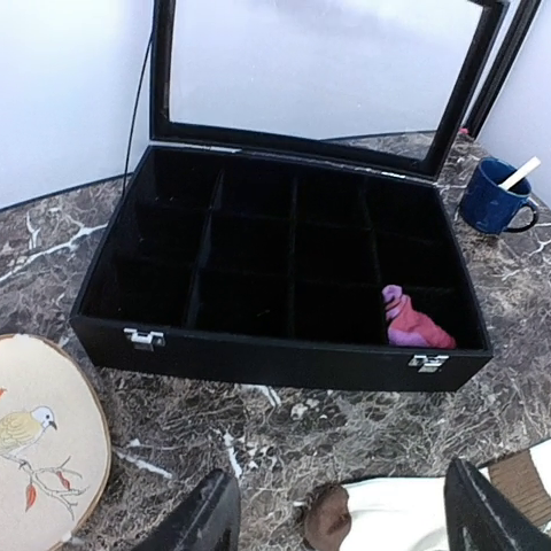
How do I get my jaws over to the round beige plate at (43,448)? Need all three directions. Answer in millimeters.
Head 236 mm to the left, 138 mm down and 100 mm forward.

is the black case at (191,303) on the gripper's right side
no

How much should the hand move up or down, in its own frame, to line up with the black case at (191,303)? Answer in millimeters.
For the arm to point straight at the black case at (191,303), its up/down shift in gripper coordinates is 63 mm down.

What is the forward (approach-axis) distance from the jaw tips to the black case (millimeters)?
Approx. 217 mm.

